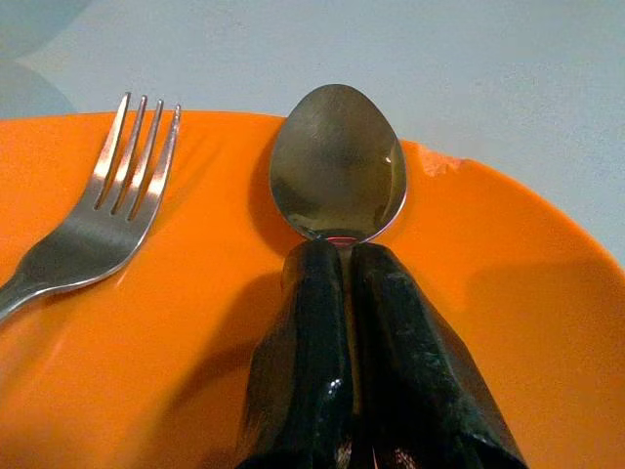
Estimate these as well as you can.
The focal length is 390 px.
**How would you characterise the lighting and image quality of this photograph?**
Rather dim and slightly grainy.

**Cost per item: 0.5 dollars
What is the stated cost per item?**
The stated cost is 0.5 dollars per item.

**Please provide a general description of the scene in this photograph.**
A metal fork and a metal spoon are seen on a bright orange plate, which rests on a pale blue-grey surface. Two dark, glossy gripper fingers extend from the bottom of the view towards the spoon. The plate's rim has a small chipped or worn patch.

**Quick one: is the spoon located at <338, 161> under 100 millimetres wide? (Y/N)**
Y

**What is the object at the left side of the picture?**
A metal fork.

